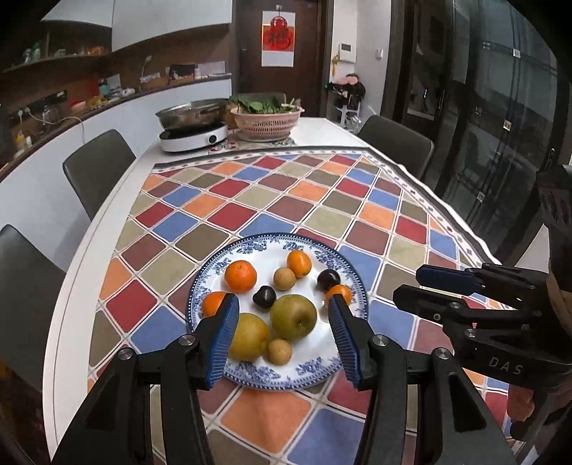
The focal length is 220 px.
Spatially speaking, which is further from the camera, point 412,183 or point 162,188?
point 412,183

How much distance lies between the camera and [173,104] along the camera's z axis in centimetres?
136.1

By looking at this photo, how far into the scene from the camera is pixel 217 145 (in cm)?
67.5

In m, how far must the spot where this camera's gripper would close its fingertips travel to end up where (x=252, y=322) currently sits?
0.08

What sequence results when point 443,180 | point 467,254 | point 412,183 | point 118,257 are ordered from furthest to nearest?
point 443,180 → point 412,183 → point 467,254 → point 118,257

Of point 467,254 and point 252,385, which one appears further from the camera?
point 467,254

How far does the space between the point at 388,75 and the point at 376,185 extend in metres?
1.61

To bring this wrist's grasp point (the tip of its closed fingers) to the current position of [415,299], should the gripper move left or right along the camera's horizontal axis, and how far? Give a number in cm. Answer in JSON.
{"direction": "right", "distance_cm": 8.8}

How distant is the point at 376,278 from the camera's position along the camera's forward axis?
29.3 centimetres

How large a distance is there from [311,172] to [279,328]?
41.4 cm

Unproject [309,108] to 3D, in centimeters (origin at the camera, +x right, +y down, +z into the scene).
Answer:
(29.0, -148.1, 209.4)

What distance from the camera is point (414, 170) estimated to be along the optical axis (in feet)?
1.99

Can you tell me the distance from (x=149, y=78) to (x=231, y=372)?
220.6cm

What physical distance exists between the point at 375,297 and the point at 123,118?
188.6cm

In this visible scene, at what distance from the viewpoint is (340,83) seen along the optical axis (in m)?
1.67

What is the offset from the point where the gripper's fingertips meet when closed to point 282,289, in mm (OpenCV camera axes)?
(0, 23, 136)

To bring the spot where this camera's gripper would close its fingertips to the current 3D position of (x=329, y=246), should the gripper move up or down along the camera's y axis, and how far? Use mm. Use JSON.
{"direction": "up", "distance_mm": 29}

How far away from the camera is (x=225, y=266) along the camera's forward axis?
0.950 feet

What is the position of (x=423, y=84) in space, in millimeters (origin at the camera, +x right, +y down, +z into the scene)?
(1636, -1854, 1676)

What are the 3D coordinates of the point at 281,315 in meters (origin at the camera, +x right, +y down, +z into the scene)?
(-0.002, 0.070, 0.205)

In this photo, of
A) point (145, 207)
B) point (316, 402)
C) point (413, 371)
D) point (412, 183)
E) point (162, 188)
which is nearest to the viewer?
point (413, 371)

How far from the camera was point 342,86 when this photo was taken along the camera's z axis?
164.0cm

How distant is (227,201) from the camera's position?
16.56 inches

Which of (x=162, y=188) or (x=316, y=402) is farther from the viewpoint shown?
(x=162, y=188)

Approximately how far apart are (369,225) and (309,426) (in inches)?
13.12

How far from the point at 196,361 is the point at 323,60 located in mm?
2519

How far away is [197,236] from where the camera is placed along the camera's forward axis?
0.34 metres
